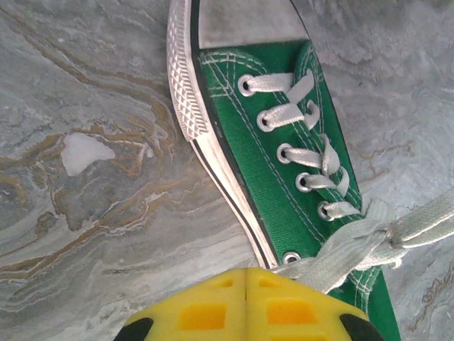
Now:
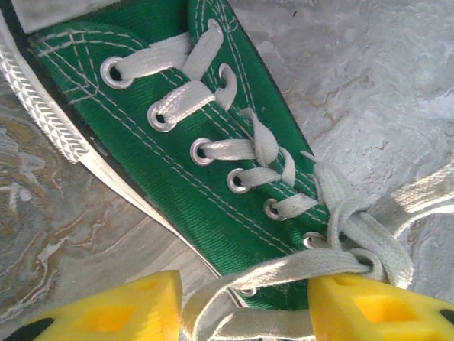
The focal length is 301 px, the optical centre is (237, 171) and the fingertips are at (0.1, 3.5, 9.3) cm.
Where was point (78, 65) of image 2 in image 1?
[226, 74]
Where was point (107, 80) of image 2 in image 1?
[240, 88]
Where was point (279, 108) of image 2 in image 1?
[340, 144]
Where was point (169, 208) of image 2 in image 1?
[252, 185]
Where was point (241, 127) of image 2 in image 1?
[316, 143]
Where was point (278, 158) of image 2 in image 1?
[338, 173]
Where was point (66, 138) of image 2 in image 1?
[196, 119]
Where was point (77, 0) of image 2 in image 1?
[237, 37]
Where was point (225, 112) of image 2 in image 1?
[308, 130]
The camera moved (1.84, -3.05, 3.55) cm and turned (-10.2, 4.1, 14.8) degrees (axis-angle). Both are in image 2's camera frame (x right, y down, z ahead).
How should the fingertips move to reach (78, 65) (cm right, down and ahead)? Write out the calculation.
Same point in image 1: (226, 74)
Lens distortion: small
Corrected for the turn = (226, 74) rotated by (10.2, -4.1, -14.8) degrees = (169, 20)
Shift in x = 169 - 78 = 91 px
Pixels from centre = 169 - 237 = -68 px
Depth = (focal length × move right - pixels from centre × move ahead) / shift = (301 × 1.84 - (-68) × 3.55) / 91 = (553.84 - (-241.4)) / 91 = 795.24 / 91 = 8.7 cm
Right of the camera = (x - centre x) × depth / focal length = (78 - 237) × 8.7 / 301 = -4.6 cm
Down from the camera = (y - centre y) × depth / focal length = (65 - 171) × 8.7 / 301 = -3.1 cm
Offset = (right, down, depth) - fingertips = (-4.6, -3.1, 8.7) - (0.1, 3.5, 9.3) = (-4.7, -6.6, -0.6) cm
Between the fingers? no
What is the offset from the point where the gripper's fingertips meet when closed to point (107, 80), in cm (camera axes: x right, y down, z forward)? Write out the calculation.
Same point in image 1: (240, 88)
Lens distortion: small
Corrected for the turn = (240, 88) rotated by (10.2, -4.1, -14.8) degrees = (188, 32)
Shift in x = 188 - 107 = 81 px
Pixels from centre = 188 - 237 = -49 px
Depth = (focal length × move right - pixels from centre × move ahead) / shift = (301 × 1.84 - (-49) × 3.55) / 81 = (553.84 - (-173.95)) / 81 = 727.79 / 81 = 9.0 cm
Right of the camera = (x - centre x) × depth / focal length = (107 - 237) × 9.0 / 301 = -3.9 cm
Down from the camera = (y - centre y) × depth / focal length = (80 - 171) × 9.0 / 301 = -2.7 cm
Offset = (right, down, depth) - fingertips = (-3.9, -2.7, 9.0) - (0.1, 3.5, 9.3) = (-4.0, -6.2, -0.3) cm
Between the fingers? no
